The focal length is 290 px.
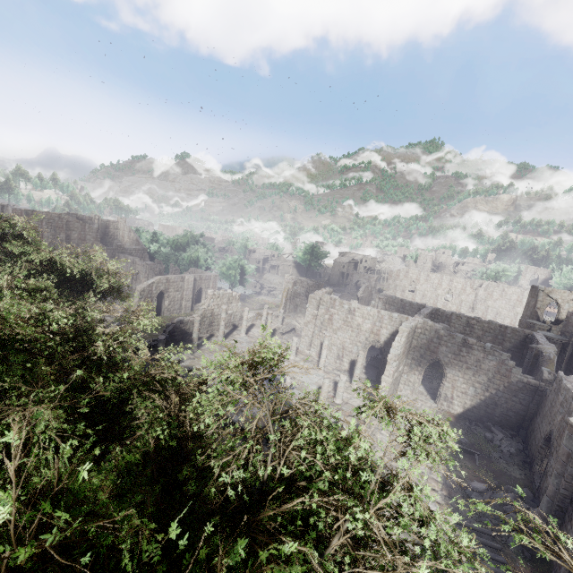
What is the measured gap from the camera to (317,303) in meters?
30.2

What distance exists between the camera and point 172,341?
93.7ft

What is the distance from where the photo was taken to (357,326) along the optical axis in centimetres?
2838

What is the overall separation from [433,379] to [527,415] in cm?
949

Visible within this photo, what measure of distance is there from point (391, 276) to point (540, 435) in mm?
58789

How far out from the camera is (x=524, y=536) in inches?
174

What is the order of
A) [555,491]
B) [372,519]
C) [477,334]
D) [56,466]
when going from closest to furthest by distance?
[56,466] → [372,519] → [555,491] → [477,334]

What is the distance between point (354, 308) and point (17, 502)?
27867mm

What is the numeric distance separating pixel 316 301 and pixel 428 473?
17.1 meters

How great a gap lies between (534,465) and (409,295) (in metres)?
57.5

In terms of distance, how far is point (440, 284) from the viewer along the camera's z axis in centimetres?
6744

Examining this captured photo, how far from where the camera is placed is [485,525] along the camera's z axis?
1426 centimetres

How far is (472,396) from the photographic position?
2317cm

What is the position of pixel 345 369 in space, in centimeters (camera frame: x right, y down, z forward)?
(601, 849, 2938)

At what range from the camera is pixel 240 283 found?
180 feet

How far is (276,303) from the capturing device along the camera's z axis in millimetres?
58969

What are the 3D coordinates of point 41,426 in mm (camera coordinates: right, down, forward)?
(-3636, 2080, 4254)

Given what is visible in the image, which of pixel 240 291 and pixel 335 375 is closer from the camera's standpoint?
pixel 335 375

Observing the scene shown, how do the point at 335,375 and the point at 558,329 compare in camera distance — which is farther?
the point at 558,329

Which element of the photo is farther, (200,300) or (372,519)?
(200,300)

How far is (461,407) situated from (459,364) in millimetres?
3622

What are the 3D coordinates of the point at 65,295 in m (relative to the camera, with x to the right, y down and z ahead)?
(-11.36, 0.48, 14.75)

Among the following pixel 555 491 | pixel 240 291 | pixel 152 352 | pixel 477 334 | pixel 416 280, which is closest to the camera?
pixel 555 491
